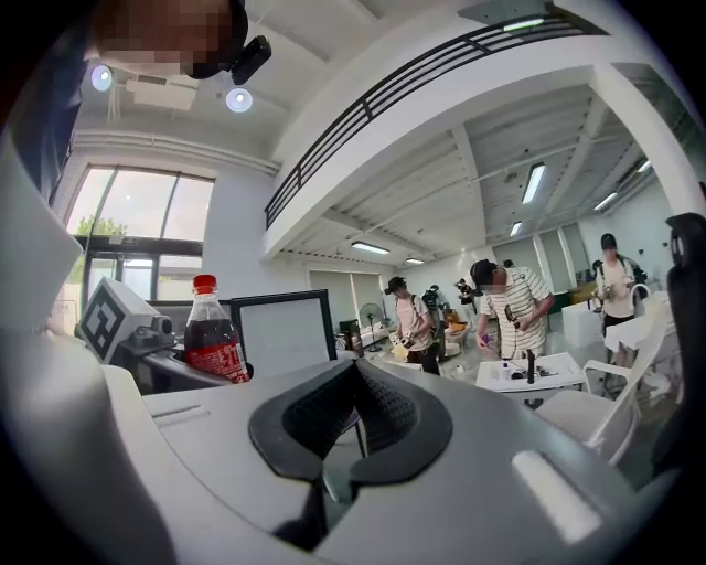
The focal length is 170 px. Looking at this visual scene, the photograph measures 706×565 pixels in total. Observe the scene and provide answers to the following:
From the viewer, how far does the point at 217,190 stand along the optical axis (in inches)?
115.49

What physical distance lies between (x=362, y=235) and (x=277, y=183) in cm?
257.5

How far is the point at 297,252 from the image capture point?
3968mm

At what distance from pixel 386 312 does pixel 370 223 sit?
294.5 centimetres

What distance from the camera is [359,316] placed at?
4761 mm

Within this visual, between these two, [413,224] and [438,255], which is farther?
[438,255]

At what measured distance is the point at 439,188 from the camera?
214.9 centimetres

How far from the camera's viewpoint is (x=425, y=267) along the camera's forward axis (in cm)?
517.9

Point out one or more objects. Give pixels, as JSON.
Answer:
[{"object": "bottle", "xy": [213, 338]}]

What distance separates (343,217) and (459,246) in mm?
3928

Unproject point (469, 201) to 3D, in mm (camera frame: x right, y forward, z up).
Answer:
(2046, 2449, 1363)

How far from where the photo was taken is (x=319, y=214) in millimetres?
2160

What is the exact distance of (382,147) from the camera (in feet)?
4.126

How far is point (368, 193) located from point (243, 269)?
295.7cm

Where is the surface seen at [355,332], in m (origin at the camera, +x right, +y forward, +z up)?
(0.035, 3.811, -1.297)

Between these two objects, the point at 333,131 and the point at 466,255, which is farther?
the point at 466,255

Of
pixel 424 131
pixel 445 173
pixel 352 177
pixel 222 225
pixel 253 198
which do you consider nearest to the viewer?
pixel 424 131

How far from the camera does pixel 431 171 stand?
1.827 meters
